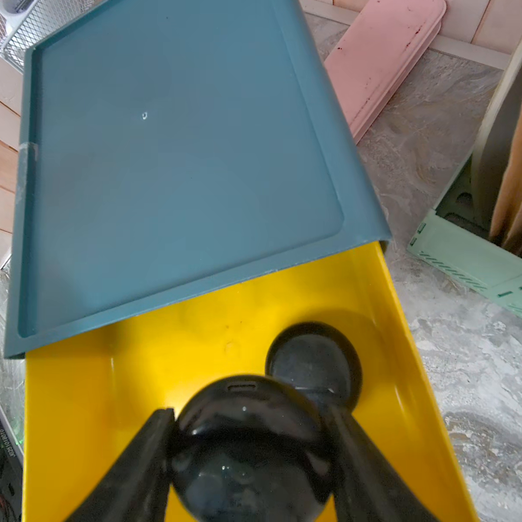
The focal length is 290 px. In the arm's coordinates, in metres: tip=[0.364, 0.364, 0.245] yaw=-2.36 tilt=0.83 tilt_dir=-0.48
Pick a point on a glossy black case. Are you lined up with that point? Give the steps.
Glossy black case: pixel (244, 456)
Going straight down, the gripper lands at: (254, 423)
Error right in the picture ≈ 0.004 m
Error up in the picture ≈ -0.004 m
Picture right, in the arm's axes = (cos(yaw), sin(yaw)) = (cos(-2.36), sin(-2.36)) = (-0.710, -0.704)
Picture up, in the arm's axes = (-sin(yaw), cos(yaw)) = (0.704, -0.710)
Move = error right · picture right + error up · picture up = 0.004 · (-0.710, -0.704) + (-0.004) · (0.704, -0.710) = (-0.006, 0.000) m
Target = tip + move = (0.364, 0.364) + (-0.006, 0.000) = (0.358, 0.364) m
Length of the move = √((-0.006)² + 0.000²) = 0.006 m
Lined up (within 0.02 m)? 0.006 < 0.02, so yes
